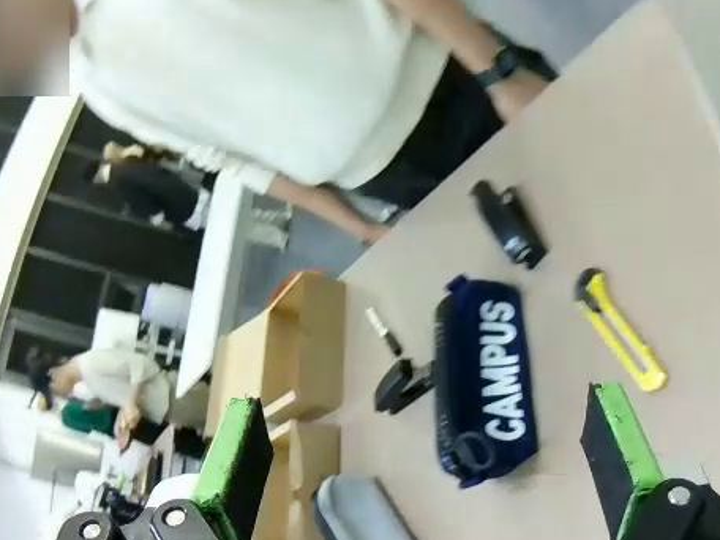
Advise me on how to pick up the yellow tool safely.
Make sure the blade is fully retracted, then grip it by the yellow handle.
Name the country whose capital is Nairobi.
Kenya
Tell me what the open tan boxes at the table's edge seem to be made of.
wood or cardboard
Straight-line distance, the navy pouch at pixel column 485, row 381 to the point at column 210, row 3?
approx 60.7 cm
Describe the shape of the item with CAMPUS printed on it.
long and roughly rectangular
What's the distance to the grey case at pixel column 371, row 539 from the camera position?
Roughly 66.7 cm from the viewpoint.
